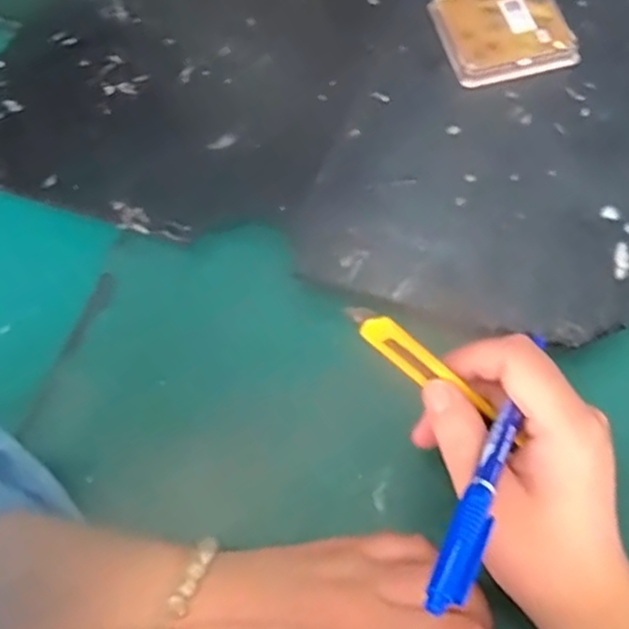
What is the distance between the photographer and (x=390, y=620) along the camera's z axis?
27.4 cm

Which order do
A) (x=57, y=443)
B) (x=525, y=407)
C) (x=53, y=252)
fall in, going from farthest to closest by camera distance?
(x=53, y=252)
(x=57, y=443)
(x=525, y=407)

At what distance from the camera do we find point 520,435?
26.4 cm

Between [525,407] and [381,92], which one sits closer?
[525,407]

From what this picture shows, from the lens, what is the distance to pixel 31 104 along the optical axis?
45.8 cm

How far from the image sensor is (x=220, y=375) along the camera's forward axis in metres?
0.38

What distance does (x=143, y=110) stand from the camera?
44.2cm

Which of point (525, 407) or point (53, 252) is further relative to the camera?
point (53, 252)

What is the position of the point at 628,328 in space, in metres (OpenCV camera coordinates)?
(0.159, 0.007, 0.328)

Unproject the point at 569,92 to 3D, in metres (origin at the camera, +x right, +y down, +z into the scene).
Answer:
(0.160, -0.139, 0.407)

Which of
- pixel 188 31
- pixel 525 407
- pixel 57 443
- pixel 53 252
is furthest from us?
pixel 188 31

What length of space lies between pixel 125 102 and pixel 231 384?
0.647ft

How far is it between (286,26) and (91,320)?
229mm

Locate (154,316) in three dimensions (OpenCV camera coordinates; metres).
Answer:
(-0.085, 0.001, 0.391)

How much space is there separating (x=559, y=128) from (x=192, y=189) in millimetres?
222

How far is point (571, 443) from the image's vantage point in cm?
26.5

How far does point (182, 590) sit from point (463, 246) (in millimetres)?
214

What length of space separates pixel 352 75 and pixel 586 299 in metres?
0.21

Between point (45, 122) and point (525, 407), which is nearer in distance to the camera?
point (525, 407)

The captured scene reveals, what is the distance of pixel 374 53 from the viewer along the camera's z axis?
1.437ft

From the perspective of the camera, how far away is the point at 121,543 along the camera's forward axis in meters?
0.31

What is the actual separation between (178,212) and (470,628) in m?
0.27

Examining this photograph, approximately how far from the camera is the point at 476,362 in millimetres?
280
